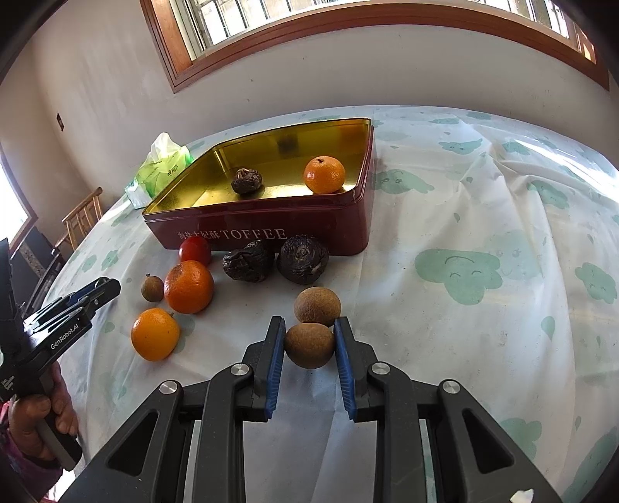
**Question:** Tell me how far into the scene the spot at column 264, row 99 sits, measured from the camera.
a: 24.4 inches b: 47.8 inches
**Answer:** a

**Question:** please estimate depth for the spot at column 415, row 94
a: 18.0 inches b: 30.6 inches c: 52.0 inches
**Answer:** a

**Question:** For the log: distance between the spot at column 354, row 412 and the spot at column 253, row 76?
a: 32.4 inches b: 128.7 inches c: 64.6 inches
**Answer:** a

